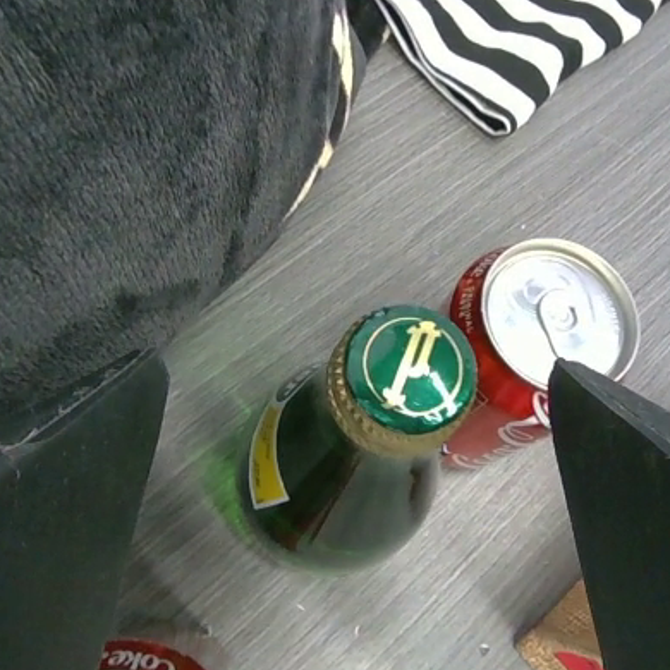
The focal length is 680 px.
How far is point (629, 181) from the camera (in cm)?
38.8
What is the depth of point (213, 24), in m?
0.154
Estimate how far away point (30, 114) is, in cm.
12.2
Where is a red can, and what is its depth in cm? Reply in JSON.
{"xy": [540, 299], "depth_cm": 21.4}
